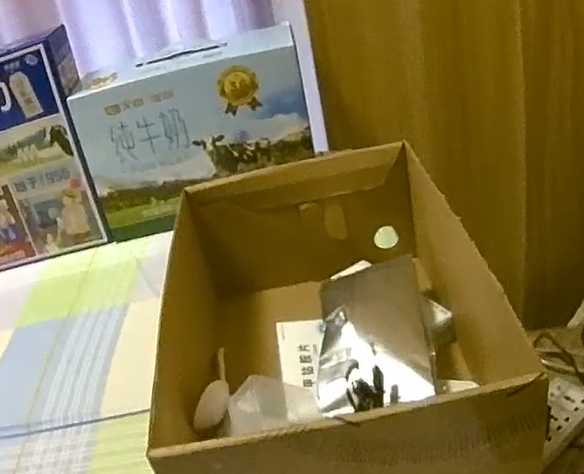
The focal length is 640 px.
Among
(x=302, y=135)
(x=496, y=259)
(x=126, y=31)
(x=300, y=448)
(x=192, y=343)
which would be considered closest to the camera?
(x=300, y=448)

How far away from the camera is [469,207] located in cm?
102.0

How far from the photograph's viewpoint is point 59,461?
516 mm

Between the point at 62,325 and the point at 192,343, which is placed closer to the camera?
the point at 192,343

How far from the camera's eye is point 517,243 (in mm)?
1063

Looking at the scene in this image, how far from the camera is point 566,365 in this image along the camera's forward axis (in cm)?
91.5

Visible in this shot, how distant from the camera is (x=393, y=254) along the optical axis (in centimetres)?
66.1

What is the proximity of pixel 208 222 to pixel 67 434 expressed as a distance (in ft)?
0.775

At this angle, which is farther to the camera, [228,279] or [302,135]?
[302,135]

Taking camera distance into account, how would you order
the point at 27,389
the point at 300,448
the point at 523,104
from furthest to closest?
the point at 523,104
the point at 27,389
the point at 300,448

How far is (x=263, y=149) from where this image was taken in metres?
0.787

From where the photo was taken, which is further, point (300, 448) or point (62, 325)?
point (62, 325)

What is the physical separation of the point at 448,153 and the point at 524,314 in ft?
1.188

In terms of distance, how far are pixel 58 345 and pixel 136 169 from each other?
24.0 centimetres

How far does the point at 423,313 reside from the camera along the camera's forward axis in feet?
1.631

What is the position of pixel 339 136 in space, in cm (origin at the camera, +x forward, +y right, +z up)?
(94.2, 6.7, 14.5)

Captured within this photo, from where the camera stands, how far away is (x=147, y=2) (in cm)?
159.3

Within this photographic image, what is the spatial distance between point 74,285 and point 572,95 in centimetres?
77.0

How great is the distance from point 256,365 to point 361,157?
213 mm

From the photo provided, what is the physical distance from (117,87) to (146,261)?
21.0 cm

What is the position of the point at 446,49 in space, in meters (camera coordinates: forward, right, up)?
(0.892, 0.214, 0.271)

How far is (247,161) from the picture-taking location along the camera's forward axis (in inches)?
31.18

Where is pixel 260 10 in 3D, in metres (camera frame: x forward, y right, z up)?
(1.613, -0.085, 0.583)
